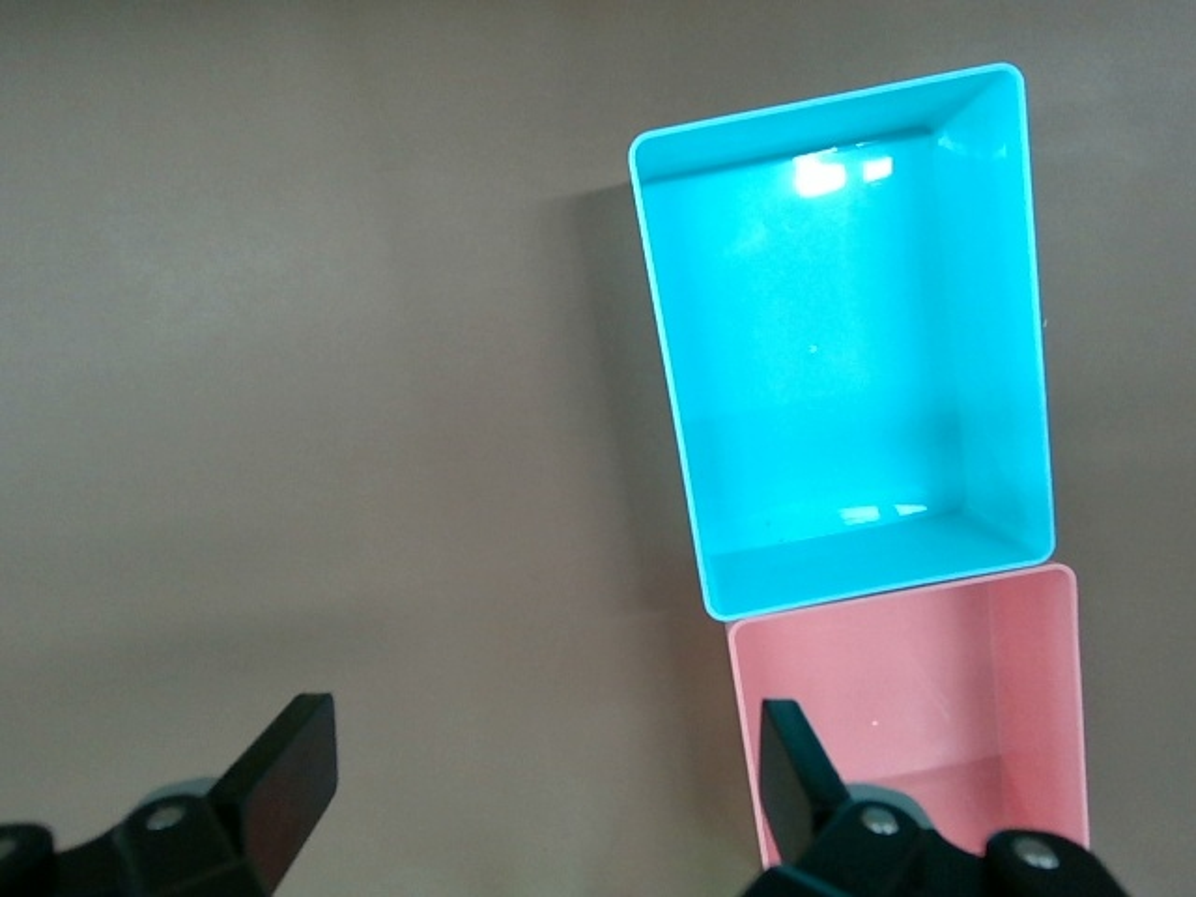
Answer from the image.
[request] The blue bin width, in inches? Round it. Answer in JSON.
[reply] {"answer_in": 10}
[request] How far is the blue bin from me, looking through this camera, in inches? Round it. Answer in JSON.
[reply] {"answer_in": 21}
